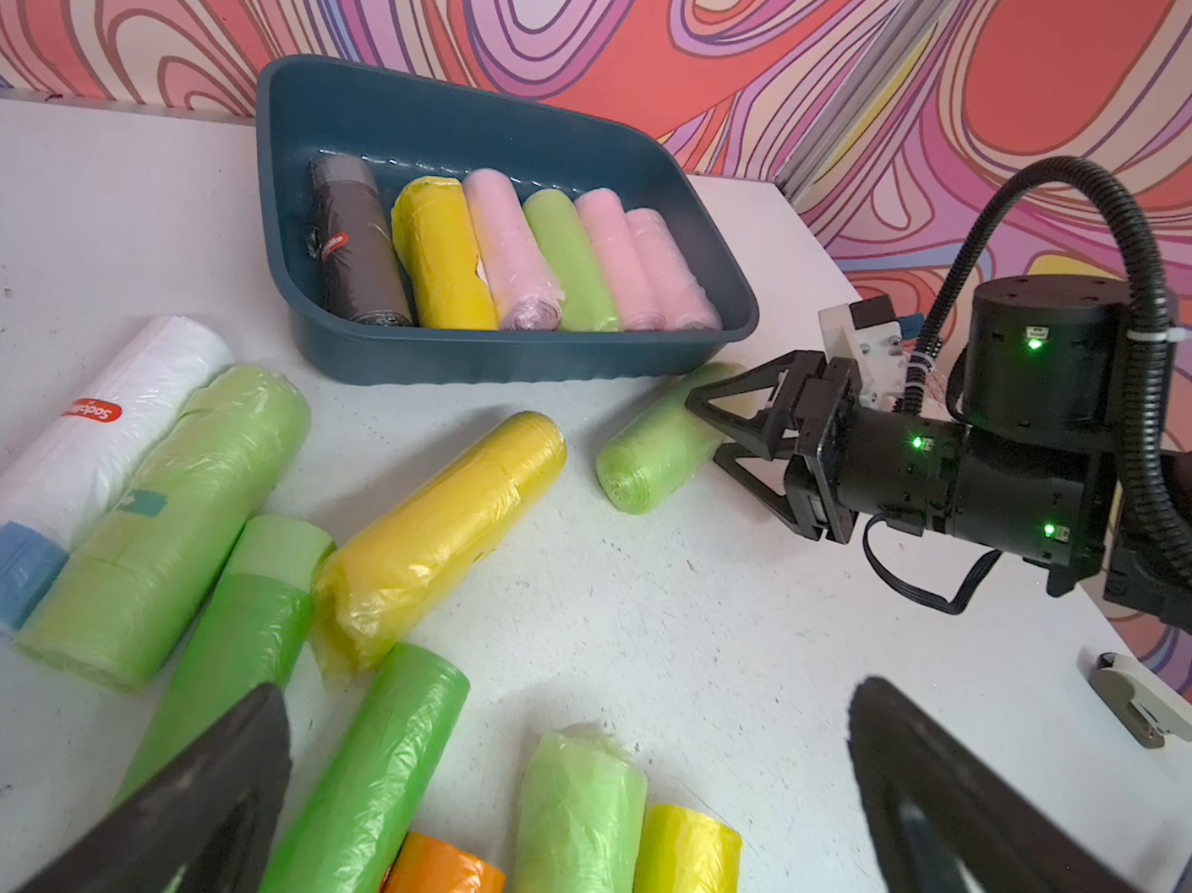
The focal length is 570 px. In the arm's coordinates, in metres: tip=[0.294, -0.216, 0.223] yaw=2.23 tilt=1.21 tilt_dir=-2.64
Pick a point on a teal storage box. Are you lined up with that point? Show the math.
Teal storage box: at (494, 363)
Spot straight below the gripper: (383, 827)
Error right in the picture ~ 0.021 m
Error up in the picture ~ 0.219 m
Picture right, in the arm's axes = (cos(yaw), sin(yaw)) = (cos(2.23), sin(2.23)) = (-0.612, 0.790)
Picture up, in the arm's axes = (-sin(yaw), cos(yaw)) = (-0.790, -0.612)
Move = error right * picture right + error up * picture up = 0.021 * (-0.612, 0.790) + 0.219 * (-0.790, -0.612) = (-0.186, -0.117) m
Target = tip + move = (0.294, -0.216) + (-0.186, -0.117) = (0.108, -0.333) m
Length of the move = sqrt((-0.186)**2 + (-0.117)**2) = 0.220 m
Lined up (within 0.02 m)? 0.220 >= 0.02, so no
